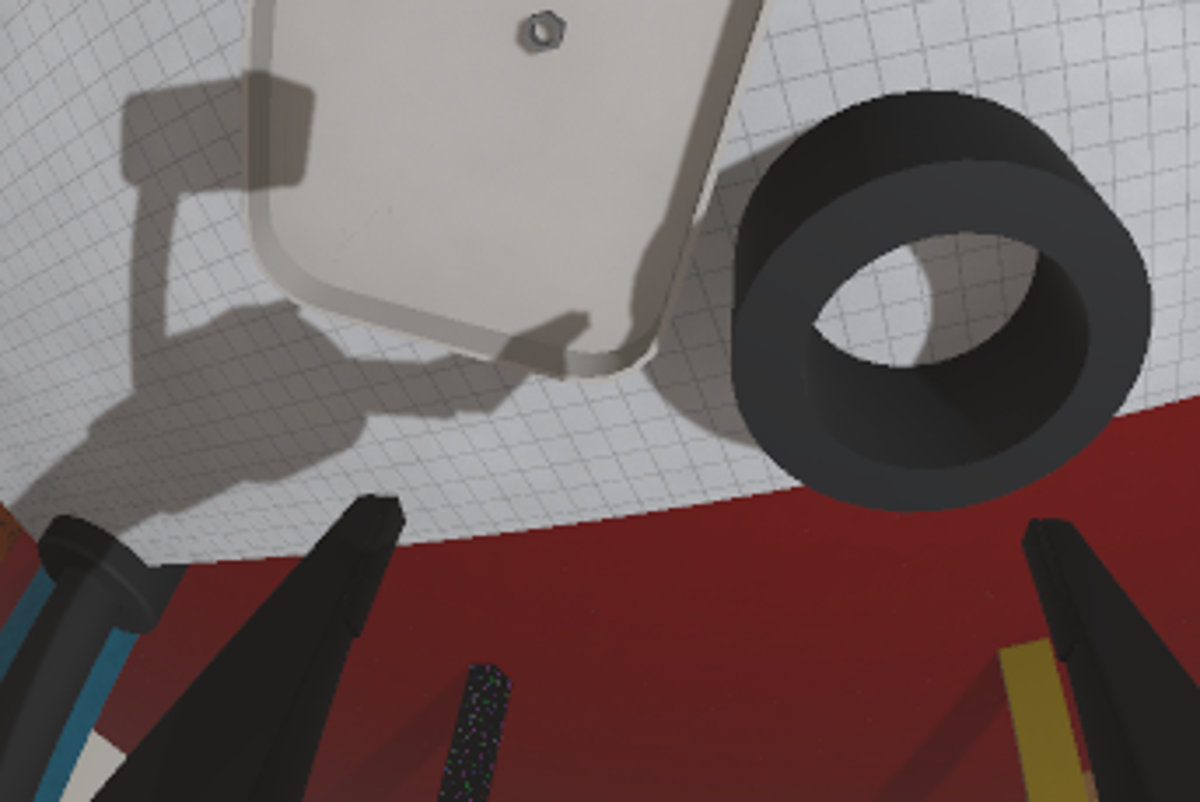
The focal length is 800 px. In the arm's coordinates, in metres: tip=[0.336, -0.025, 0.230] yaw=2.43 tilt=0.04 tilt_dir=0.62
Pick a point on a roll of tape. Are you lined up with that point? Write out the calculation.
Roll of tape: pixel (960, 401)
Going straight down, the gripper lands at: (732, 144)
Error right in the picture ≈ 0.074 m
Error up in the picture ≈ -0.071 m
Picture right, in the arm's axes = (cos(yaw), sin(yaw)) = (cos(2.43), sin(2.43)) = (-0.757, 0.653)
Picture up, in the arm's axes = (-sin(yaw), cos(yaw)) = (-0.653, -0.757)
Move = error right · picture right + error up · picture up = 0.074 · (-0.757, 0.653) + (-0.071) · (-0.653, -0.757) = (-0.010, 0.102) m
Target = tip + move = (0.336, -0.025) + (-0.010, 0.102) = (0.326, 0.077) m
Length of the move = √((-0.010)² + 0.102²) = 0.102 m
Lined up (within 0.02 m)? 0.102 ≥ 0.02, so no
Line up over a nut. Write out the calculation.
Nut: pixel (533, 40)
Going straight down, the gripper lands at: (732, 144)
Error right in the picture ≈ -0.052 m
Error up in the picture ≈ 0.032 m
Picture right, in the arm's axes = (cos(yaw), sin(yaw)) = (cos(2.43), sin(2.43)) = (-0.757, 0.653)
Picture up, in the arm's axes = (-sin(yaw), cos(yaw)) = (-0.653, -0.757)
Move = error right · picture right + error up · picture up = -0.052 · (-0.757, 0.653) + 0.032 · (-0.653, -0.757) = (0.018, -0.058) m
Target = tip + move = (0.336, -0.025) + (0.018, -0.058) = (0.354, -0.083) m
Length of the move = √(0.018² + (-0.058)²) = 0.061 m
Already lined up (within 0.02 m)? 0.061 ≥ 0.02, so no
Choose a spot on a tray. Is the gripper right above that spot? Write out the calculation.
Tray: pixel (439, 75)
Going straight down, the gripper lands at: (732, 144)
Error right in the picture ≈ -0.081 m
Error up in the picture ≈ 0.021 m
Picture right, in the arm's axes = (cos(yaw), sin(yaw)) = (cos(2.43), sin(2.43)) = (-0.757, 0.653)
Picture up, in the arm's axes = (-sin(yaw), cos(yaw)) = (-0.653, -0.757)
Move = error right · picture right + error up · picture up = -0.081 · (-0.757, 0.653) + 0.021 · (-0.653, -0.757) = (0.048, -0.069) m
Target = tip + move = (0.336, -0.025) + (0.048, -0.069) = (0.384, -0.094) m
Length of the move = √(0.048² + (-0.069)²) = 0.084 m
Lined up (within 0.02 m)? 0.084 ≥ 0.02, so no
